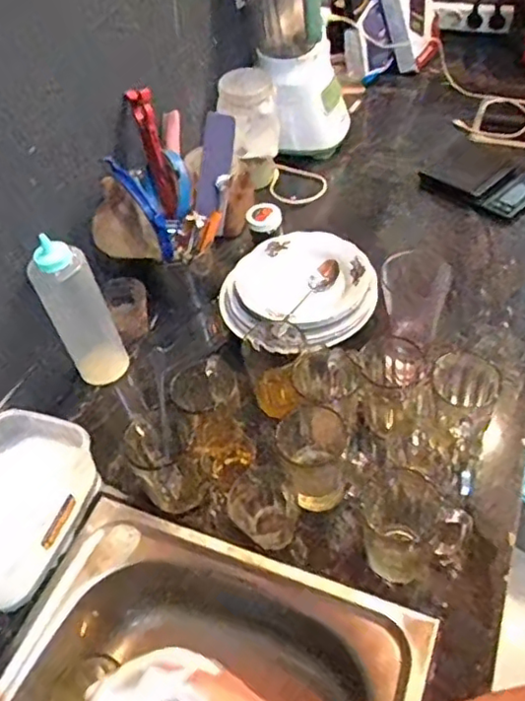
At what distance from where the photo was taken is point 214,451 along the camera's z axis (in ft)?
2.473

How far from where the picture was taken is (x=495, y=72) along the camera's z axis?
57.22 inches

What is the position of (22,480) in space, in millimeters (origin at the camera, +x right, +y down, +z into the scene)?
(-285, 153, 776)

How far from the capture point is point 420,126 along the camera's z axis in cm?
134.1

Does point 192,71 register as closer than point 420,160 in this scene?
Yes

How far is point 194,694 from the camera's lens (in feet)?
1.440

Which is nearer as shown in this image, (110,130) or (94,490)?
(94,490)

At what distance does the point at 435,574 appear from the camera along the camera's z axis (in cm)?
65.7

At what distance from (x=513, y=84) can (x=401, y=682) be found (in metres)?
1.257

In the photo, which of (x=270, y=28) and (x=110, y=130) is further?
(x=270, y=28)

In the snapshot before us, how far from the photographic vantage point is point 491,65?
147.0 cm

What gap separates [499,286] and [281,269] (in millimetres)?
323

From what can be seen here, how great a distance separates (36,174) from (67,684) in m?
0.549

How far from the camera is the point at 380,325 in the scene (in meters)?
0.883

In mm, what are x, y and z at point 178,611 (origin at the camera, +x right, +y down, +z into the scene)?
(-95, 298, 753)

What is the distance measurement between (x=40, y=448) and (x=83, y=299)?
18.9 centimetres

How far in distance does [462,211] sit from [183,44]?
1.696 ft

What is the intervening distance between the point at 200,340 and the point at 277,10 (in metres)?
0.557

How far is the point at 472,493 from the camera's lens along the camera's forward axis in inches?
27.54

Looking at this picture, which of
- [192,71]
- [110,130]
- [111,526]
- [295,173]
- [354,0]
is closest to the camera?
[111,526]

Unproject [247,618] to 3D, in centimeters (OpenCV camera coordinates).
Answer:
(-1.6, 30.3, 74.4)

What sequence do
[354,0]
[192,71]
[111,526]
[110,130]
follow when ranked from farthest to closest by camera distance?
[354,0] > [192,71] > [110,130] > [111,526]

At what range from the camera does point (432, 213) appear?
102.4 cm
